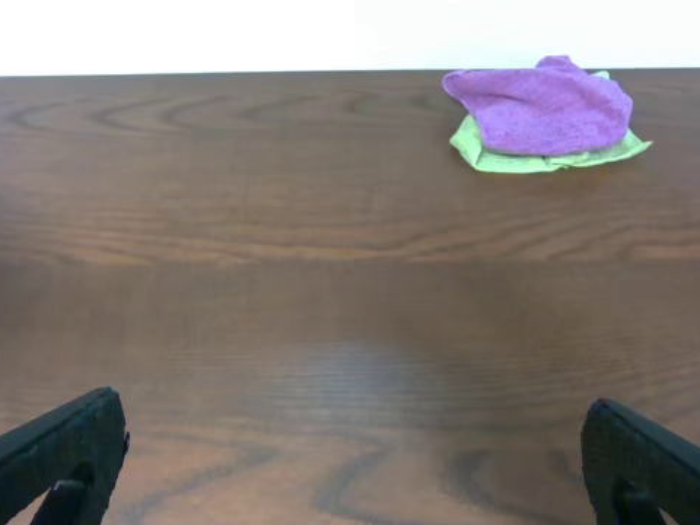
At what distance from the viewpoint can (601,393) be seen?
1.244ft

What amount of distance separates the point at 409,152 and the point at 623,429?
50.7cm

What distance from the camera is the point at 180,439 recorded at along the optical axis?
0.36m

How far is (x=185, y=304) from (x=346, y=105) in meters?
0.34

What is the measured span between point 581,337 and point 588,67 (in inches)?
18.49

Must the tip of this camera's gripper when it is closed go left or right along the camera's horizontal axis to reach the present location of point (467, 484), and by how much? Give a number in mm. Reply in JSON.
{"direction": "right", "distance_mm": 85}

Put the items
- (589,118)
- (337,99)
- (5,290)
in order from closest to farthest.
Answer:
1. (5,290)
2. (589,118)
3. (337,99)

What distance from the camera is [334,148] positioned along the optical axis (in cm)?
56.9

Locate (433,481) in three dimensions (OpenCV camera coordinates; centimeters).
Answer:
(6.1, 15.8, 34.1)

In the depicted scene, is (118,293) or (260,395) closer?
(260,395)

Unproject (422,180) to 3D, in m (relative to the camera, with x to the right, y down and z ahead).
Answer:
(0.081, -0.093, 0.534)

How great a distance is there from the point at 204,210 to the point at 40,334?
192 millimetres

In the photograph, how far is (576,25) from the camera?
2.114 ft

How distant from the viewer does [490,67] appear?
69.2cm

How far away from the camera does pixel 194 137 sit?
583 millimetres

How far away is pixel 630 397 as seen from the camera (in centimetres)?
37.7

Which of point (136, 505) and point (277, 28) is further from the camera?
point (277, 28)

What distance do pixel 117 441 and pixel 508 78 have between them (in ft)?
1.90

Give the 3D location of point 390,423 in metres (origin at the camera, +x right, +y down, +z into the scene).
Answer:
(0.031, 0.125, 0.367)

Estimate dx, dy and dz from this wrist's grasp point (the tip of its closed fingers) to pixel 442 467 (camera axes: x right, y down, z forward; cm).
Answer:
(6.8, 11.6, 25.2)

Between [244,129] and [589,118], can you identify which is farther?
[244,129]

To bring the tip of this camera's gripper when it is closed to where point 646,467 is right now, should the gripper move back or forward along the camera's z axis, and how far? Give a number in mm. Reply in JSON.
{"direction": "back", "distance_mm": 20}

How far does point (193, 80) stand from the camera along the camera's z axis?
0.66 m

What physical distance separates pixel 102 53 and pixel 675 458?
81.3cm

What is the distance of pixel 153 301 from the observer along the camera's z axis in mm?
437

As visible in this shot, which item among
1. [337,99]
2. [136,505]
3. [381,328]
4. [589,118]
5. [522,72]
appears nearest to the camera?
[136,505]

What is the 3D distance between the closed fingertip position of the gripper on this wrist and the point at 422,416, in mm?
294
